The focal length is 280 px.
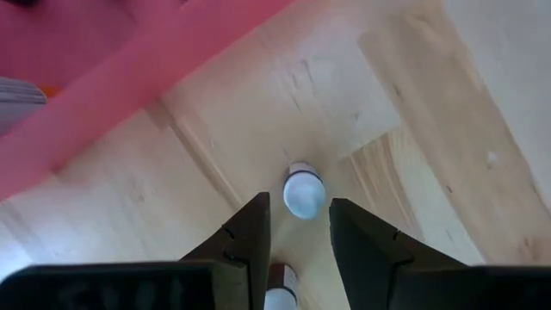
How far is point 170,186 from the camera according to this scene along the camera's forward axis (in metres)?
0.153

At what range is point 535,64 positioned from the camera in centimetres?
13.7

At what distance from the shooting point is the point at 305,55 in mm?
140

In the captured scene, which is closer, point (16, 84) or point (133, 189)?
point (16, 84)

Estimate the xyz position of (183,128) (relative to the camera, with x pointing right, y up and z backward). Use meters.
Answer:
(-0.050, 0.015, -0.148)

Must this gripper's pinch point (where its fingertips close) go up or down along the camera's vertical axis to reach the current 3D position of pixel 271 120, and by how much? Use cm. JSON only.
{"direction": "up", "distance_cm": 3.8}

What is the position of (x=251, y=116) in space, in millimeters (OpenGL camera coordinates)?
(-14, 21, -146)

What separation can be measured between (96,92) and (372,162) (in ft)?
0.491

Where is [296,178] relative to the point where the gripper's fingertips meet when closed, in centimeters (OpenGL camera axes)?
(-0.2, 1.0, -0.6)

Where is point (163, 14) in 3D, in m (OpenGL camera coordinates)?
(-0.058, 0.072, -0.139)

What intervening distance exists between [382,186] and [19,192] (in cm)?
20.2

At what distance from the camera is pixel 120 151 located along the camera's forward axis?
0.494 feet

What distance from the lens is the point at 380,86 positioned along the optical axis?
0.463 feet

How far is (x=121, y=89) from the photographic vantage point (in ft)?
0.477

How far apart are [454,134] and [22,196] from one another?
239 mm

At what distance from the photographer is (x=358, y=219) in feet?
0.271

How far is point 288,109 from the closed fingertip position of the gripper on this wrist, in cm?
5.6

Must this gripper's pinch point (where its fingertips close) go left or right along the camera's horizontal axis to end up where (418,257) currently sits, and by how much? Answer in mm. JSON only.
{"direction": "right", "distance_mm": 21}

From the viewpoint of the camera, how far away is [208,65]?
0.142 metres

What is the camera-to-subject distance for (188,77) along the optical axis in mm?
144

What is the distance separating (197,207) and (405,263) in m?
0.119

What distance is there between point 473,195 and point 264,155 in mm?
113

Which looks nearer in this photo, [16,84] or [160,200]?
[16,84]

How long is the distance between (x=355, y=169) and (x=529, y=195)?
3.67 inches
